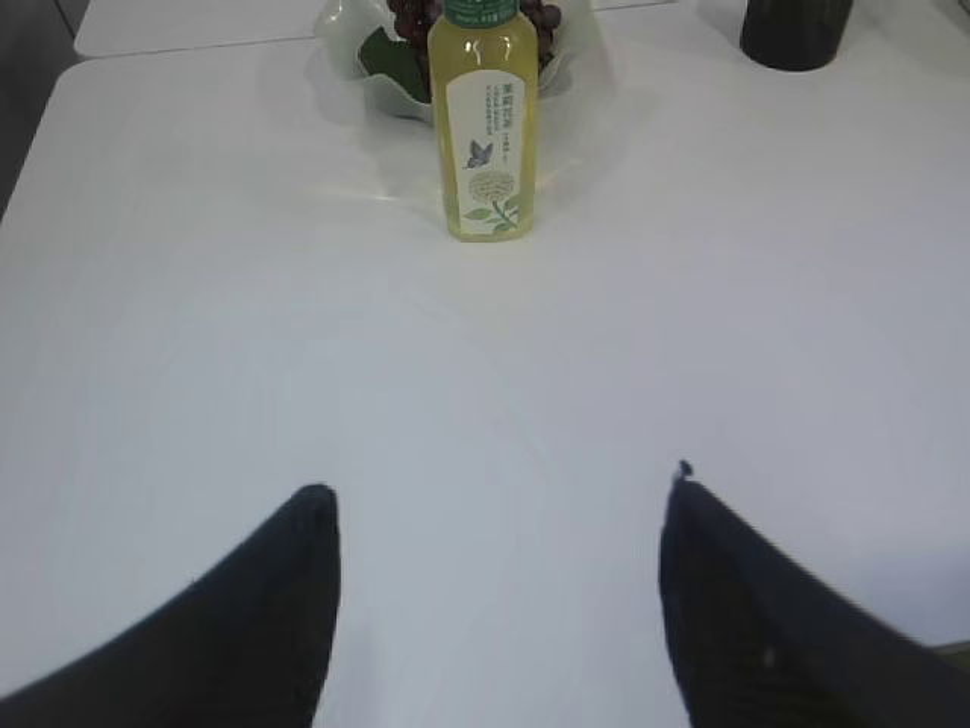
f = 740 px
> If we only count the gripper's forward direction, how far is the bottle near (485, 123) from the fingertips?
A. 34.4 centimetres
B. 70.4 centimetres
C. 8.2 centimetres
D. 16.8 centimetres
A.
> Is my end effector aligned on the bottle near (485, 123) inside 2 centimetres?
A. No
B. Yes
A.
